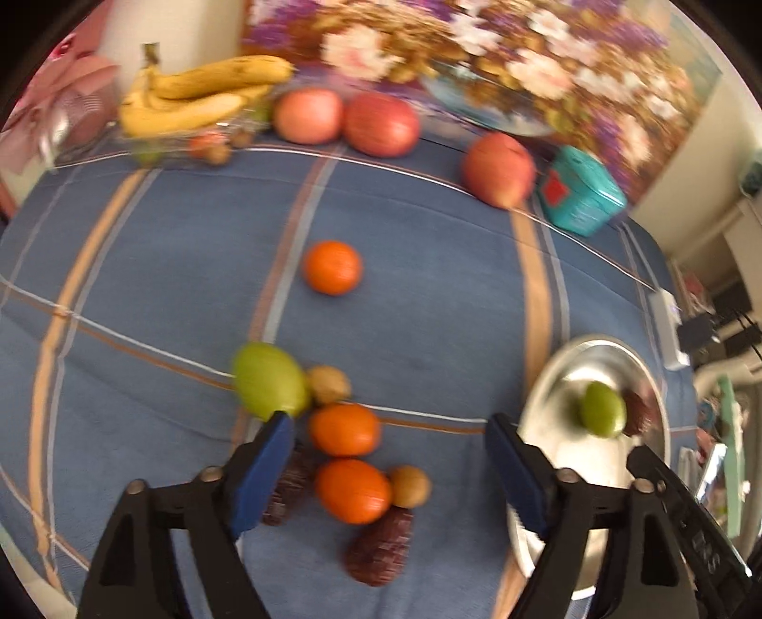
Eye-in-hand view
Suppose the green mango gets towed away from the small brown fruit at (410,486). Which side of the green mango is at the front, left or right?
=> Left
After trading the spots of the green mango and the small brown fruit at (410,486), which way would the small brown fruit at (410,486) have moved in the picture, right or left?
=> Left
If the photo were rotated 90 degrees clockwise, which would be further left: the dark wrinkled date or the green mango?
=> The dark wrinkled date
